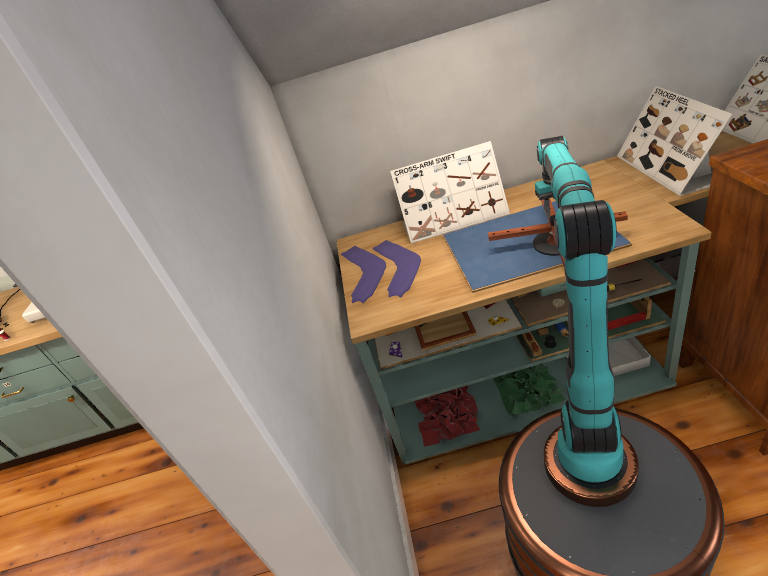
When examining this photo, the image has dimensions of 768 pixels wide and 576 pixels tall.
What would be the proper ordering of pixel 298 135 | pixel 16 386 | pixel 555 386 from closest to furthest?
pixel 298 135, pixel 555 386, pixel 16 386

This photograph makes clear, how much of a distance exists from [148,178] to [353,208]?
1.588 metres

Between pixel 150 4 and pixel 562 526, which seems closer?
pixel 150 4

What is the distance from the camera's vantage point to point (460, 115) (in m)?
1.934

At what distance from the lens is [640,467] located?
4.627ft

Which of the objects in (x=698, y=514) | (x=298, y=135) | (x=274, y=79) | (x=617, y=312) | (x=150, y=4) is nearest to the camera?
(x=150, y=4)

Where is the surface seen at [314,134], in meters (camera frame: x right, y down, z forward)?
(-0.274, -0.605, 1.888)

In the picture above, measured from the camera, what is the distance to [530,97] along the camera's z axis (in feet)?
6.351

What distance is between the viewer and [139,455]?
2.535 metres

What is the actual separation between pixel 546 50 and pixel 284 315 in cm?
154.8

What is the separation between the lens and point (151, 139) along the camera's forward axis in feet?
1.861

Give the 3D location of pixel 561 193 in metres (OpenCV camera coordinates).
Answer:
(0.420, -0.224, 1.133)

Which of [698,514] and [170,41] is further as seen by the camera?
[698,514]

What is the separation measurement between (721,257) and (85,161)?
192.3 cm

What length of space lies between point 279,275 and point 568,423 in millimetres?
869

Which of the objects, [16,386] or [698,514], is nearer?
[698,514]

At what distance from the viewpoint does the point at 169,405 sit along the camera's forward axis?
1.920 feet

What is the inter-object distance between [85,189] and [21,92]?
8.4cm

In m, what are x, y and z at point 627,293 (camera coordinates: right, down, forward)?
(0.918, 0.021, 1.807)

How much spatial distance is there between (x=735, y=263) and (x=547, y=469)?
37.85 inches

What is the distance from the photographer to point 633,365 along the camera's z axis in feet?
6.898

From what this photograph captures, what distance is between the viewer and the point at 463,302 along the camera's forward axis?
1.599 m

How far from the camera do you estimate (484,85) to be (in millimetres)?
1881
